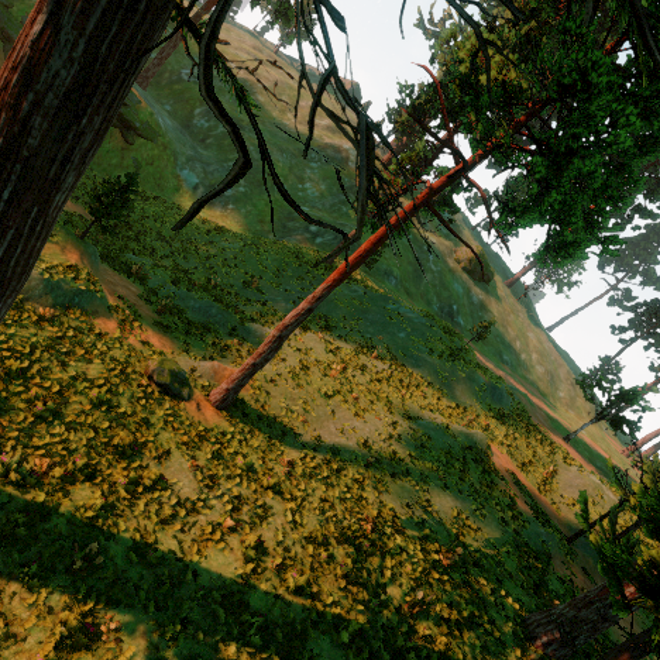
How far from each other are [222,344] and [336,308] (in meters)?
12.5

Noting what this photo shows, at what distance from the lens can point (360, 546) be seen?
12990 millimetres

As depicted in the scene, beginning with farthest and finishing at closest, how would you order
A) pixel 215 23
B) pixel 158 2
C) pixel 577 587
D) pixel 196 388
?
pixel 577 587
pixel 196 388
pixel 158 2
pixel 215 23

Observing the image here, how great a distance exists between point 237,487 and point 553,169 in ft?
42.3

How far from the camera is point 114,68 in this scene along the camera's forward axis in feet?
19.3

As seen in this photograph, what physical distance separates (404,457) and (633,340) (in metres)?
66.8

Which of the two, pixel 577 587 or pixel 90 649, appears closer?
pixel 90 649

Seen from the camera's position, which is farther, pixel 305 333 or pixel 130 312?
pixel 305 333

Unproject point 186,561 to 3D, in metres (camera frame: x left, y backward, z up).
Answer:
(3.36, -10.04, -5.44)

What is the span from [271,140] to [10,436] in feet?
150

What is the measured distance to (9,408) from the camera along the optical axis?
443 inches

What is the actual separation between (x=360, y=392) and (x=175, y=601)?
13.9 metres

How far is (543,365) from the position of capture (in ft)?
193

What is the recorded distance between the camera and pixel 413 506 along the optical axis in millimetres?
16899

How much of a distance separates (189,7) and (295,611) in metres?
11.2

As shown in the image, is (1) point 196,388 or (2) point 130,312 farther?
(2) point 130,312

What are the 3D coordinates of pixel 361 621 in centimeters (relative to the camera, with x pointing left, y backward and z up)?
(-74, -1051, -699)

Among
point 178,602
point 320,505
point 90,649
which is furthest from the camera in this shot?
point 320,505

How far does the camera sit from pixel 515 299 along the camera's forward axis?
69.7 metres

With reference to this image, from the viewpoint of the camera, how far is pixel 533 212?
12259mm

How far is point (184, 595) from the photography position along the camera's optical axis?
9226mm

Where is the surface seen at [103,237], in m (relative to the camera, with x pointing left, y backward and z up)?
(14.16, -27.47, 5.70)

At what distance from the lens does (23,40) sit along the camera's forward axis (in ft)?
18.3
